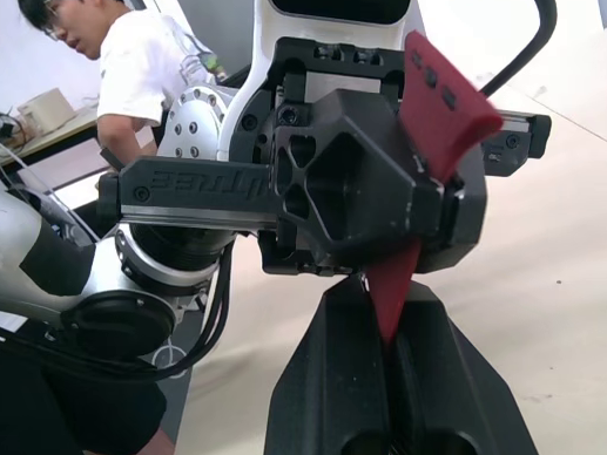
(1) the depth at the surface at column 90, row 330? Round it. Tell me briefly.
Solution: The distance between the lens and the surface at column 90, row 330 is 28 cm.
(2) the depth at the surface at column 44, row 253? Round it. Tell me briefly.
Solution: The distance between the lens and the surface at column 44, row 253 is 27 cm.
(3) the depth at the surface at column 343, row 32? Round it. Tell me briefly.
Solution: The distance between the lens and the surface at column 343, row 32 is 14 cm.
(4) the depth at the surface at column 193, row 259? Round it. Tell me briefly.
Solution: The distance between the lens and the surface at column 193, row 259 is 27 cm.
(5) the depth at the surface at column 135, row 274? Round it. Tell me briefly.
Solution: The distance between the lens and the surface at column 135, row 274 is 28 cm.
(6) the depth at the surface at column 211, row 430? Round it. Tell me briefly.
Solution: The distance between the lens and the surface at column 211, row 430 is 30 cm.
